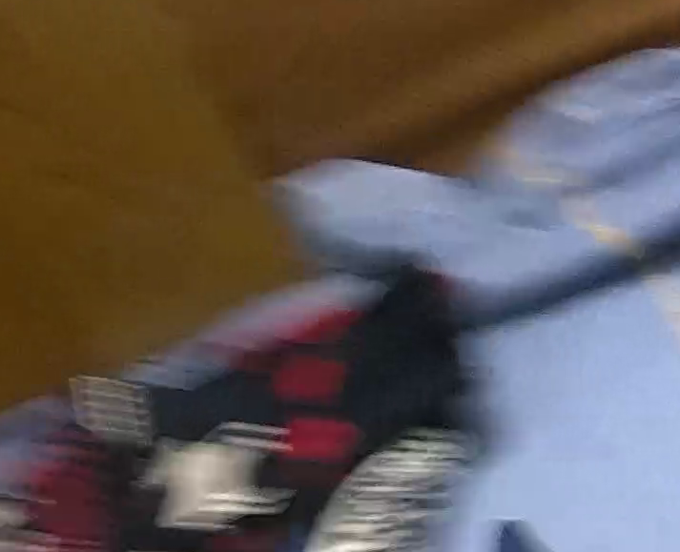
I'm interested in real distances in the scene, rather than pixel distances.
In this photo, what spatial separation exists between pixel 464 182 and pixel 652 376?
0.542 ft

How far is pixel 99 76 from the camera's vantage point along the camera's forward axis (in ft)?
1.265

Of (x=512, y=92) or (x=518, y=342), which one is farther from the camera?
(x=512, y=92)

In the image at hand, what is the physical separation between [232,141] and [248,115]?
0.68 inches

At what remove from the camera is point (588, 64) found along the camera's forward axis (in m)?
0.371

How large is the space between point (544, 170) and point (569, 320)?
103 millimetres

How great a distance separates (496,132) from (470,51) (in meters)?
0.048

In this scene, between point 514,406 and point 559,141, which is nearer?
point 514,406

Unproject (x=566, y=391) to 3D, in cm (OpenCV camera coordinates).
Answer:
(8.3, 4.1, 24.8)

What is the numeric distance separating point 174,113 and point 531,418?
0.263 meters

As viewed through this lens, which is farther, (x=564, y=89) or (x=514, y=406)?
(x=564, y=89)

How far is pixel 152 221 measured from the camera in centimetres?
41.7

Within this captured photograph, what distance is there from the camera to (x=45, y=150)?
1.323 ft

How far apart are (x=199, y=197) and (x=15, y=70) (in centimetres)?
14.3

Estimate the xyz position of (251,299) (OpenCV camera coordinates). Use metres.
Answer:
(-0.054, 0.014, 0.428)

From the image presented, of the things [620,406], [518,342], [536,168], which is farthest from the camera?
[536,168]

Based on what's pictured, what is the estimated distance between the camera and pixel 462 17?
36.6 cm

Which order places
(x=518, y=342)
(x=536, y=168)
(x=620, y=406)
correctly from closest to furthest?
(x=620, y=406) < (x=518, y=342) < (x=536, y=168)

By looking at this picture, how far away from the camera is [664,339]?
0.241 metres

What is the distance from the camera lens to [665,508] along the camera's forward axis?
18.6cm

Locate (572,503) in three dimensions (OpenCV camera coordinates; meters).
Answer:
(0.073, 0.071, 0.207)

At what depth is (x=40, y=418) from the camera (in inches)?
19.01

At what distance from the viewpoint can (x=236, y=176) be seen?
1.321 ft
